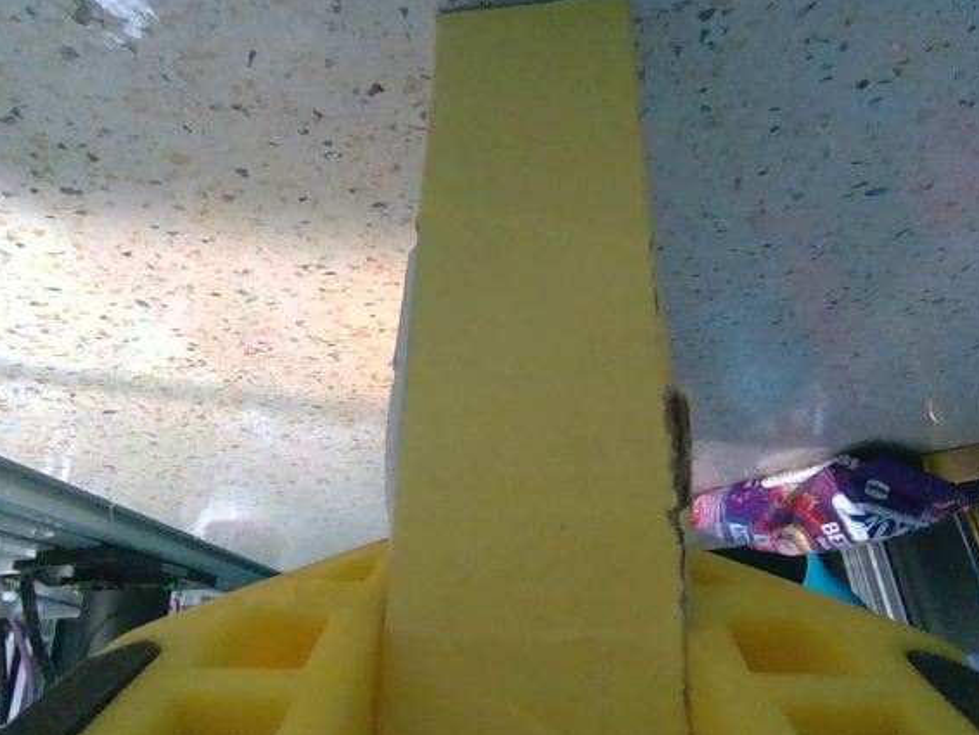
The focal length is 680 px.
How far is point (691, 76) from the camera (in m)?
0.12
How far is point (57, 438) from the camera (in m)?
0.26
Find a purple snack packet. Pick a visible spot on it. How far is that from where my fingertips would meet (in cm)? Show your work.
Where the fingertips would meet: pixel (527, 574), depth ≈ 9.3 cm
Purple snack packet: pixel (839, 502), depth ≈ 42.0 cm
Forward = object depth - fingertip depth = 42.0 - 9.3 = 32.7 cm
Right of the fingertips ≈ 20.0 cm
Down from the fingertips ≈ 7.5 cm
Distance = √(forward² + right² + down²) = √(32.7² + 20.0² + 7.5²) = 39.1 cm
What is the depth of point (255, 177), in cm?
13.7
